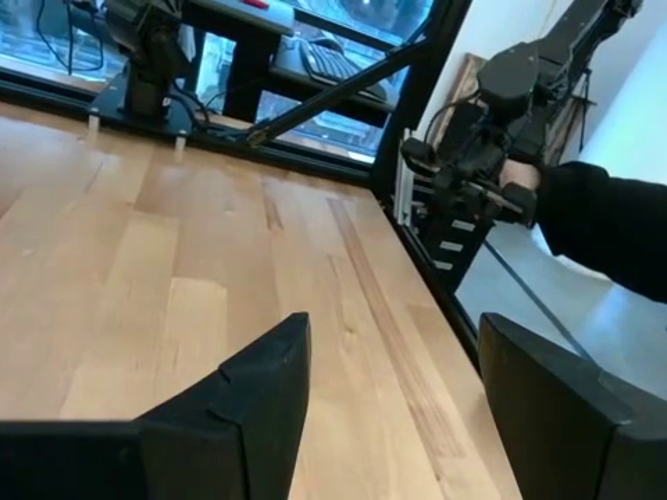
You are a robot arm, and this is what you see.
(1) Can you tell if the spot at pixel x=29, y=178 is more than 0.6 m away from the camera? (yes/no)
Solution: No
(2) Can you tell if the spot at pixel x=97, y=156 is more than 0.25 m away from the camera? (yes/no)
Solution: Yes
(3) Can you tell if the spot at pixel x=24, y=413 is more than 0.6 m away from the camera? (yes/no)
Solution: No
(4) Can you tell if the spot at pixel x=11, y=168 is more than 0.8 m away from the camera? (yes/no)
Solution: No
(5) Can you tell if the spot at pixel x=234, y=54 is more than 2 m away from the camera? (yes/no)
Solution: No
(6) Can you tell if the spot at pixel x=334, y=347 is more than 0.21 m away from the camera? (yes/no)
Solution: Yes
